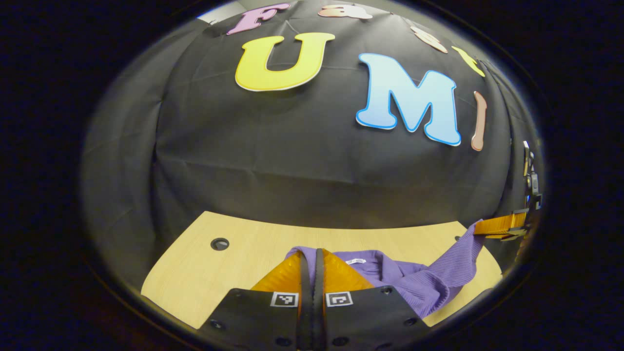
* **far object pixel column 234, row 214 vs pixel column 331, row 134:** pixel column 234, row 214
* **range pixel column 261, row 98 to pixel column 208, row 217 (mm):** 523
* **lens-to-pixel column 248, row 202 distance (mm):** 538
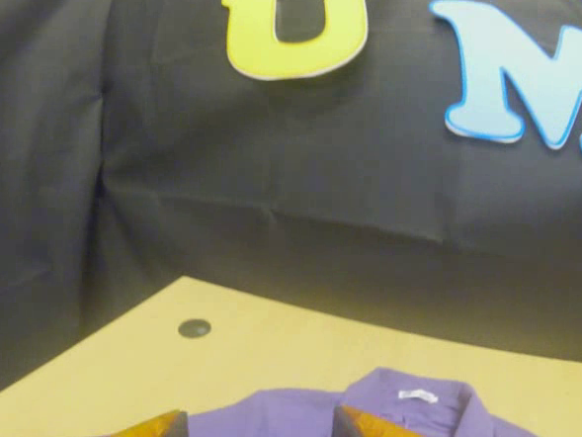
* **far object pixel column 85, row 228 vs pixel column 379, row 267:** pixel column 85, row 228
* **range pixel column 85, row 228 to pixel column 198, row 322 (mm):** 560
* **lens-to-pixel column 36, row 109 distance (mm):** 606
